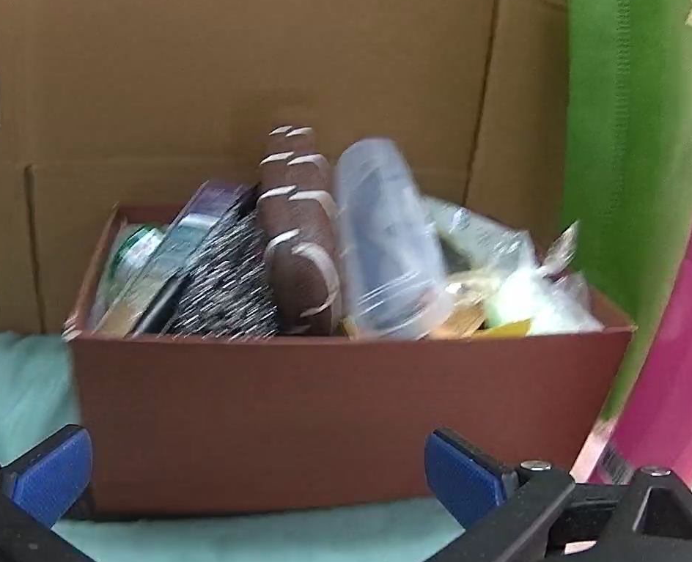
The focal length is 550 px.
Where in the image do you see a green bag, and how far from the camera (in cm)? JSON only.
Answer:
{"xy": [679, 119], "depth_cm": 29.0}

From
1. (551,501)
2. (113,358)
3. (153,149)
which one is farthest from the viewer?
(153,149)

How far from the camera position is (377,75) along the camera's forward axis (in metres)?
0.36

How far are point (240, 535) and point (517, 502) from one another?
19.9cm

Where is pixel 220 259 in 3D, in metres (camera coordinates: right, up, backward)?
(-0.058, 0.010, -0.248)

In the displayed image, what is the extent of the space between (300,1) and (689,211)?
11.20 inches

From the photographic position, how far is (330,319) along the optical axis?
22.8 centimetres

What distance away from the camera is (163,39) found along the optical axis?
303 millimetres

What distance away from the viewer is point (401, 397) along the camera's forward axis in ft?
0.77

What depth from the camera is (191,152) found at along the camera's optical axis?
0.34m

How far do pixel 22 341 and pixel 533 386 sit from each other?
34.0cm

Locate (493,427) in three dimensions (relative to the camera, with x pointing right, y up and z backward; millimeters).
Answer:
(75, -72, -260)

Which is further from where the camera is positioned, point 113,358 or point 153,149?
point 153,149

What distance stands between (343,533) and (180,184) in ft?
0.79

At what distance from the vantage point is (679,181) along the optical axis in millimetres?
298

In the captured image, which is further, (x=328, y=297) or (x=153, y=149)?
(x=153, y=149)

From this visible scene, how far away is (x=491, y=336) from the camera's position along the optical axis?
23.7cm

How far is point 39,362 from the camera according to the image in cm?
34.5
